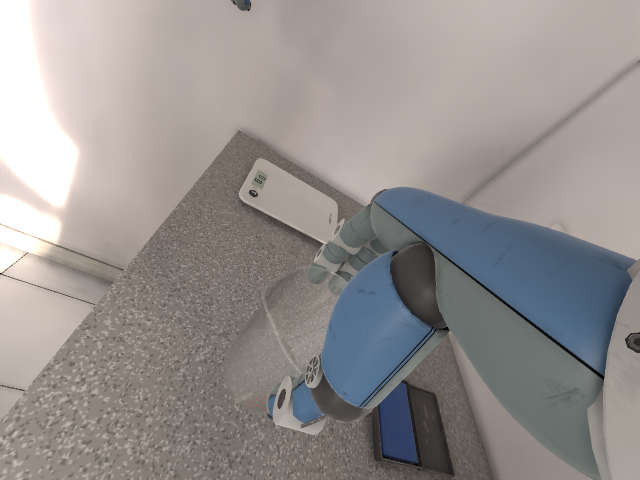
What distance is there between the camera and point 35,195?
0.856m

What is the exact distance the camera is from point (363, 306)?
0.118 metres

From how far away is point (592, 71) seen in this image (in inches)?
21.30

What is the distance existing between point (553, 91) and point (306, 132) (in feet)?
1.788

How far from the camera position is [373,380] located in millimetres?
121

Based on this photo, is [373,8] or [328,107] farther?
[328,107]

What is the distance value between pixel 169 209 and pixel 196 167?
0.672 feet

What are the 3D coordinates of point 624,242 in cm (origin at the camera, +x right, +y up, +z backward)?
(48.3, -0.4, -42.0)

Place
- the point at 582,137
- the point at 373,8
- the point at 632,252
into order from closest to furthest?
the point at 632,252 < the point at 373,8 < the point at 582,137

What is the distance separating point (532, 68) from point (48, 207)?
140.8cm

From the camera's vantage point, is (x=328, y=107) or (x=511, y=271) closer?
(x=511, y=271)

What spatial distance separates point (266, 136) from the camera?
67.6 centimetres

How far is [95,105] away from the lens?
0.654 metres

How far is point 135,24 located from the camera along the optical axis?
540mm

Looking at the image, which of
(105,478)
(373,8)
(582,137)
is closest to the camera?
(105,478)

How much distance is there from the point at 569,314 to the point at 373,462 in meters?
0.383

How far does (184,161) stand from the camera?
0.739 meters

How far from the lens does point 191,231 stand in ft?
1.317

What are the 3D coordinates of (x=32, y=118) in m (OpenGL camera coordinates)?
(-0.744, 0.314, -0.686)

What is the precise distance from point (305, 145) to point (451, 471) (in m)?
0.692

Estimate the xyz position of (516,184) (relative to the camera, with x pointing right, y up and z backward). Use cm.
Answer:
(47.2, 13.3, -63.7)

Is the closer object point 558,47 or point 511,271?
point 511,271

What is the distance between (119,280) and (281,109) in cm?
50.2
